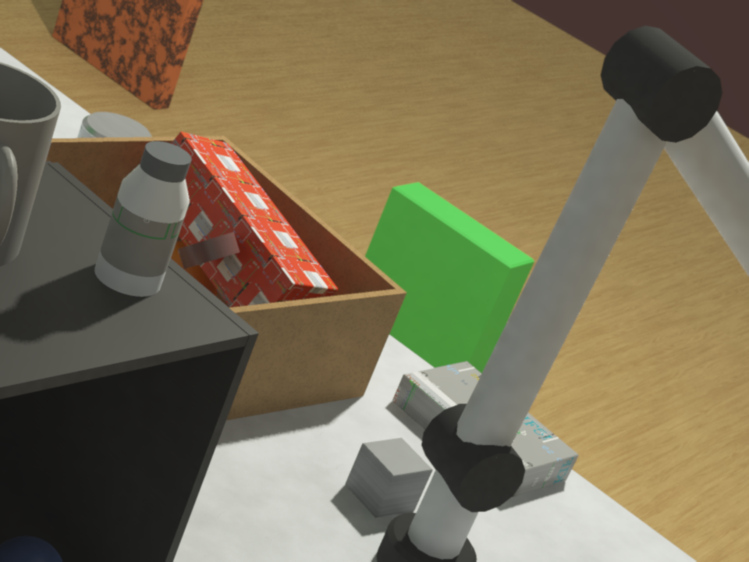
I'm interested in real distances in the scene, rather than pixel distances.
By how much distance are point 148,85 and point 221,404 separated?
3.278 meters

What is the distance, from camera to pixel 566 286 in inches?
46.56

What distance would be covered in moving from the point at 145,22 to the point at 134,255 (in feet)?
10.829

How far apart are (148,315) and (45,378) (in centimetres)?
11.5

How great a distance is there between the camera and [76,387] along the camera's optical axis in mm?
1161

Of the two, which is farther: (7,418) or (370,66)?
(370,66)

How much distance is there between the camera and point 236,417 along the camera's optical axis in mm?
1431

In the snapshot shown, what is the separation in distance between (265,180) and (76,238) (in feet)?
1.820

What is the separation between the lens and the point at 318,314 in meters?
1.424

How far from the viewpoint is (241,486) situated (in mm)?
1344

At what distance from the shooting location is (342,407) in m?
1.512

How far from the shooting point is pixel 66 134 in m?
1.820

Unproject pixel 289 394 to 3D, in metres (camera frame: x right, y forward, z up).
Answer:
(-0.078, 1.464, -0.104)

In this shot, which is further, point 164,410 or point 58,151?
point 58,151

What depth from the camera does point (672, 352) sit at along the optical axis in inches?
160.43

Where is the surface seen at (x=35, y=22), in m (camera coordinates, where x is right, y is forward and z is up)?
(-0.956, 4.495, 0.729)

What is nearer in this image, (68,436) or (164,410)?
(164,410)
